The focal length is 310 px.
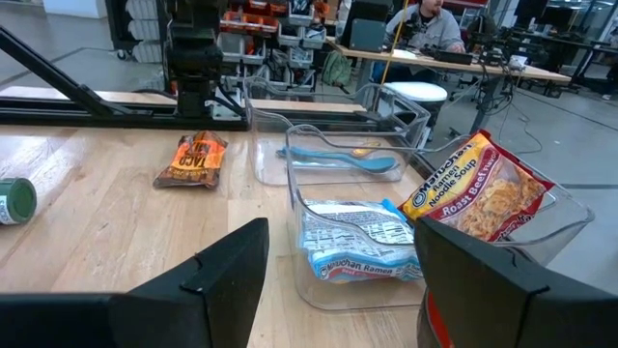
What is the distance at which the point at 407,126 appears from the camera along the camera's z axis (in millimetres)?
518

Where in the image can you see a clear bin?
(324, 294)

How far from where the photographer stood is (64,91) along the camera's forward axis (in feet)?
1.540

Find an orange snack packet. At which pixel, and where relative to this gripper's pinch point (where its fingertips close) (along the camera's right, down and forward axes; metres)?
[193,159], offset (-0.172, -0.041, 0.321)

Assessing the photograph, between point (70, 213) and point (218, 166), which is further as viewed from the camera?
point (218, 166)

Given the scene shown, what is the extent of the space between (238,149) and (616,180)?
11.148ft

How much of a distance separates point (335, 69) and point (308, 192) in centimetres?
328.6

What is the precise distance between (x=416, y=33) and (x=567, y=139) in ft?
7.336

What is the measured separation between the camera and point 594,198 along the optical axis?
228.5 cm

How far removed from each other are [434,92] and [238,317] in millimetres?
2200

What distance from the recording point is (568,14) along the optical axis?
424.0 centimetres

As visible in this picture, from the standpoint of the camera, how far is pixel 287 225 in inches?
14.16

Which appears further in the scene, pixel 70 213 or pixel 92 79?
pixel 92 79

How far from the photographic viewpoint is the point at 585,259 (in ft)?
5.527

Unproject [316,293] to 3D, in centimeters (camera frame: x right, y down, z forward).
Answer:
(0.5, 10.7, 28.0)

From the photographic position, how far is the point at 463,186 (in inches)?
13.30

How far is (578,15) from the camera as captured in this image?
423.5cm

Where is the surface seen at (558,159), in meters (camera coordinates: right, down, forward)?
(2.276, -0.147, 2.825)

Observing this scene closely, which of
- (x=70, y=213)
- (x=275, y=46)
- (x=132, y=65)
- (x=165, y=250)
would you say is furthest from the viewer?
(x=132, y=65)
